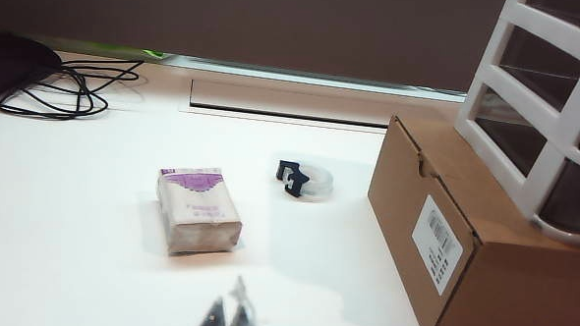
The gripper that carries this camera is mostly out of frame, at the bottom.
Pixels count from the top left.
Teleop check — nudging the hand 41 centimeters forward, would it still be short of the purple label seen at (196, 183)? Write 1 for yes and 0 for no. 0
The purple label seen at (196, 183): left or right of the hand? left
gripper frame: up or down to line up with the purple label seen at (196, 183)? down
